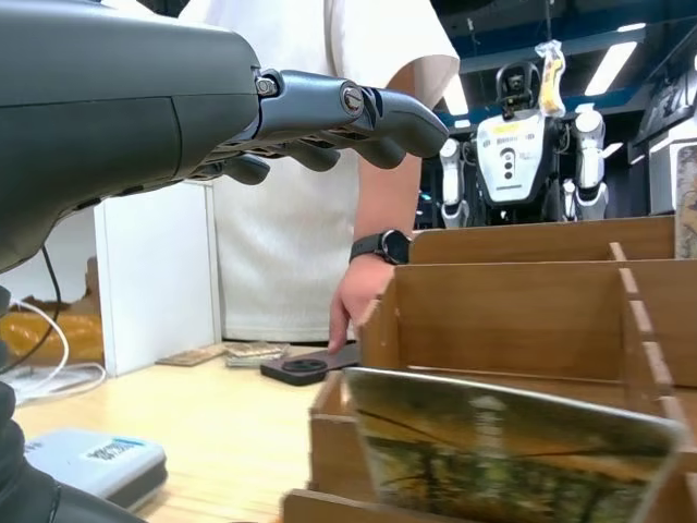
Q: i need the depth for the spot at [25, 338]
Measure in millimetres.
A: roughly 579 millimeters
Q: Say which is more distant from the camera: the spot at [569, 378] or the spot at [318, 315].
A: the spot at [318, 315]
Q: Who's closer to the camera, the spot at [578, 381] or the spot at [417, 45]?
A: the spot at [578, 381]
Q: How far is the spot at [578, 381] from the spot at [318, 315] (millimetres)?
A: roughly 507 millimeters
